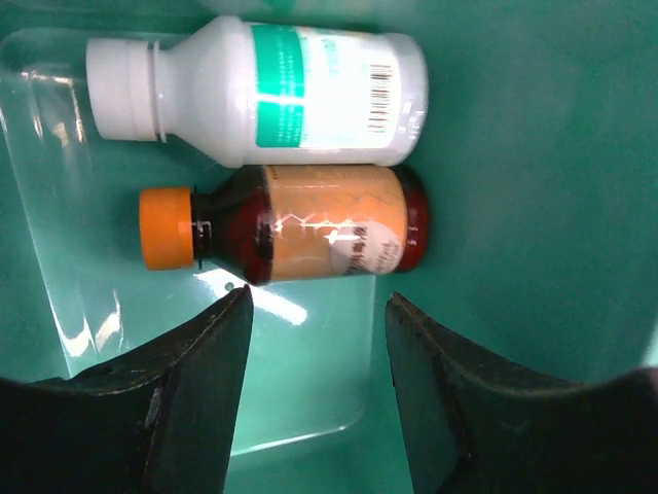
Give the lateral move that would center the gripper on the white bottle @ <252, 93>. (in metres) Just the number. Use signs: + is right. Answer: -0.02
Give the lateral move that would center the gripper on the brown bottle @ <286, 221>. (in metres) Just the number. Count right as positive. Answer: -0.01
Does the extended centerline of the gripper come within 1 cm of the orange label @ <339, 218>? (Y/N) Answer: N.
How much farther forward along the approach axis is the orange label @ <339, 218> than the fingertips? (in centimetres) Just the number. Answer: 2
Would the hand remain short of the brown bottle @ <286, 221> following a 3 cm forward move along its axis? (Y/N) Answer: N.
